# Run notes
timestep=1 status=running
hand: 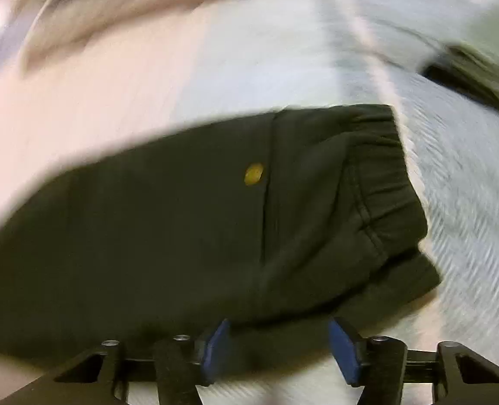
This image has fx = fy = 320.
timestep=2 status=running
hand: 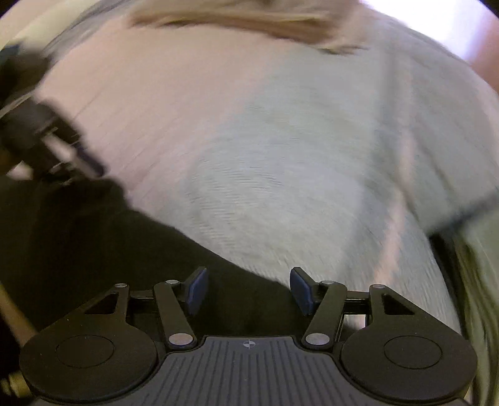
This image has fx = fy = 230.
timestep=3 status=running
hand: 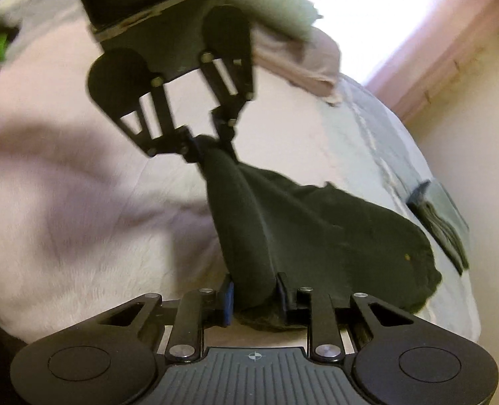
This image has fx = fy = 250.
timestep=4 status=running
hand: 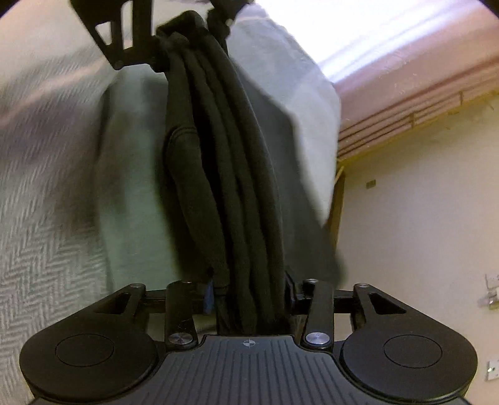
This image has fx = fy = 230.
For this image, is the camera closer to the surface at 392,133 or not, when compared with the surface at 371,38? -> no
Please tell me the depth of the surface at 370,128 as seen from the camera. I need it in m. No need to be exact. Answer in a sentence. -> From the viewpoint of this photo, the surface at 370,128 is 1.67 meters away.
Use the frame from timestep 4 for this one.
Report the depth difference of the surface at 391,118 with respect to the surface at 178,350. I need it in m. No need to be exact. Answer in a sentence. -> Depth-wise, the surface at 391,118 exceeds the surface at 178,350 by 1.46 meters.
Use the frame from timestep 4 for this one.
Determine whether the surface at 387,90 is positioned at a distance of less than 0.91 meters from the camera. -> no
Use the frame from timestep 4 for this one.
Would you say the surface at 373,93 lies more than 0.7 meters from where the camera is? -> yes
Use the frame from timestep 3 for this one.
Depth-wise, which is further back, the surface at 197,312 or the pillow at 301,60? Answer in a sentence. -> Given the surface at 197,312 and the pillow at 301,60, the farther one from the lens is the pillow at 301,60.
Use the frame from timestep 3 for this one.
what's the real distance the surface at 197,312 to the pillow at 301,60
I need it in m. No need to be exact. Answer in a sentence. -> Between the surface at 197,312 and the pillow at 301,60, the distance is 0.86 meters.
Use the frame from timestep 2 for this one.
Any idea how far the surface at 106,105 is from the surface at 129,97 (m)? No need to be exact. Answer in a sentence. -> The 3D distance between the surface at 106,105 and the surface at 129,97 comes to 0.05 meters.
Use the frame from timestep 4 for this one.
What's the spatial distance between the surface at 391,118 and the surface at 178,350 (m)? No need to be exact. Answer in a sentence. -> In the real scene, the surface at 391,118 and the surface at 178,350 are separated by 2.06 meters, point to point.
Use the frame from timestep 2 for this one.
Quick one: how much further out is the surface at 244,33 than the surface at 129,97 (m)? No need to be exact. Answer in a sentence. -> With the surface at 129,97 set to zero depth, the surface at 244,33 sits at 0.08 meters.
